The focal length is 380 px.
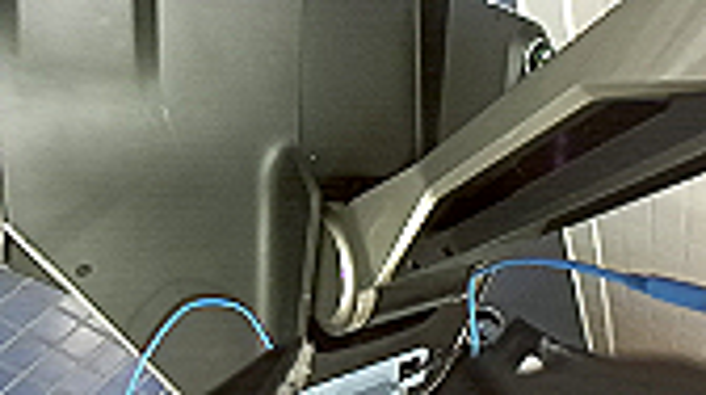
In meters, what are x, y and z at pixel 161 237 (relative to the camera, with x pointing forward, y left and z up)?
(0.312, 0.155, -0.024)

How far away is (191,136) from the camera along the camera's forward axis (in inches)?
12.27

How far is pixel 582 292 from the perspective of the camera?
1.617 m

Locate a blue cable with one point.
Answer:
(208,304)

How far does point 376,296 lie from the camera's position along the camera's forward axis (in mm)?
334

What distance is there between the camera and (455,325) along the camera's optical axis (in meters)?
0.558

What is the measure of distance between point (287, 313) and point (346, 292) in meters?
0.080

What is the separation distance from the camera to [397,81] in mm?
463

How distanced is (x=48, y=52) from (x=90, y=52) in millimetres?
24

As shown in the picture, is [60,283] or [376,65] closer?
[60,283]

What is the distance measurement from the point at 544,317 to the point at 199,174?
5.310 feet

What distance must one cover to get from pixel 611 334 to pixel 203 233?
1.951m

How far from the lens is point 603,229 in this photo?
1250 millimetres

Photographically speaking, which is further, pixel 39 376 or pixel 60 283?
pixel 39 376

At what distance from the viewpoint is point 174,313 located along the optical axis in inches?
12.85

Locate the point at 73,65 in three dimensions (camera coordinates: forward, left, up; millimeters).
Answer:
(262, 192, 100)

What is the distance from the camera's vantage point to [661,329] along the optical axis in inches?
54.82

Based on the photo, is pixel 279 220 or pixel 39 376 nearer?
pixel 279 220
